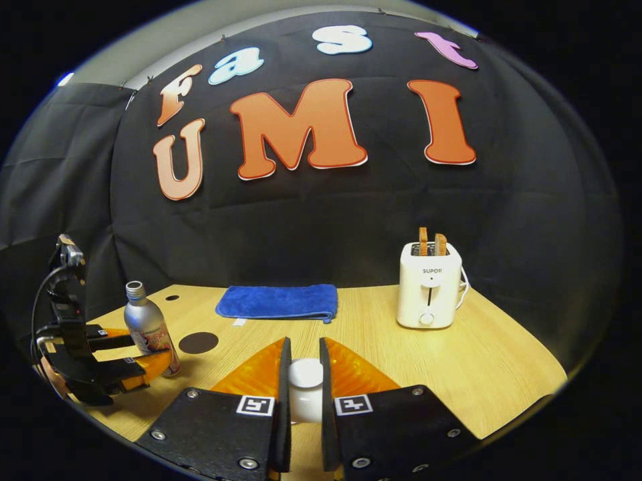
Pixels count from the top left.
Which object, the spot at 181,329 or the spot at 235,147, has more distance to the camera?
The more distant is the spot at 235,147.
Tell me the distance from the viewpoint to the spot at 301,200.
It's about 56 cm away.
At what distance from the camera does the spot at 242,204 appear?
Around 60 cm.
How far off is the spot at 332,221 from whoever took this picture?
Looks like 57 cm.
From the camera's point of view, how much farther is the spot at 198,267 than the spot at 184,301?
Something like 12 cm.
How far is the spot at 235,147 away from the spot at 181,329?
They're about 60 cm apart.
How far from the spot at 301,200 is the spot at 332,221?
~10 cm
